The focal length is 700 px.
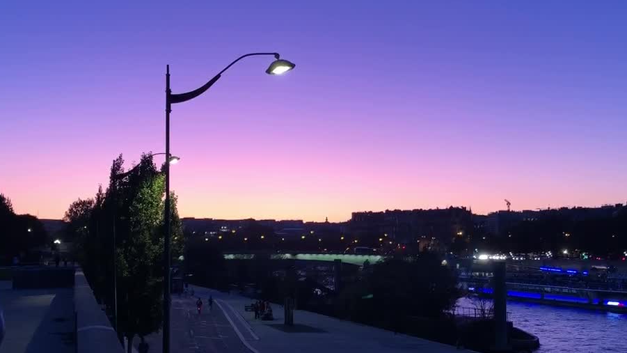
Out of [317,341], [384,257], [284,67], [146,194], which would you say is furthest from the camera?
[384,257]

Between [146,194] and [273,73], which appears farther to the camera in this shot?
[146,194]

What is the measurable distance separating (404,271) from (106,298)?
1661 inches

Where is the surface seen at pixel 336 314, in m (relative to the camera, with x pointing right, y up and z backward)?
(2.39, -14.33, -72.88)

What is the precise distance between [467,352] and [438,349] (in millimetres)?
1994

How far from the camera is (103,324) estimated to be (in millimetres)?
10103

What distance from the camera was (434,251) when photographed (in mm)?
68445

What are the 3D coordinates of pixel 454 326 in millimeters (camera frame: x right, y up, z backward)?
(11403, -12196, -56816)

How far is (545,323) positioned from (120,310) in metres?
62.9

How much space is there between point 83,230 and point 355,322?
95.0 ft

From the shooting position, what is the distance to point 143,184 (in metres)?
24.0

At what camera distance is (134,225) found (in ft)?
77.9

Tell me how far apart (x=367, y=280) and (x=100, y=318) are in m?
56.0

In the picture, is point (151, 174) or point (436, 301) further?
point (436, 301)

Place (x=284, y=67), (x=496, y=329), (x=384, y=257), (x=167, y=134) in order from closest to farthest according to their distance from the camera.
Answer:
1. (x=284, y=67)
2. (x=167, y=134)
3. (x=496, y=329)
4. (x=384, y=257)

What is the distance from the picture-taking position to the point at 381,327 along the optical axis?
62.6 metres

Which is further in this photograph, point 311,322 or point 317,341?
point 311,322

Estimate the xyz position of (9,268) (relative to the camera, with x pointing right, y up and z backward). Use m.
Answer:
(-27.50, -8.32, -63.62)

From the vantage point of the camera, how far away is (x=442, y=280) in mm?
63274

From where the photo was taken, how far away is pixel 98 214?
2918cm

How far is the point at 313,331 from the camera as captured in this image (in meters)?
53.8

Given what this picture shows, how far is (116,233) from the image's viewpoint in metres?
24.2

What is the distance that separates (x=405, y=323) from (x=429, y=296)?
15.4 ft
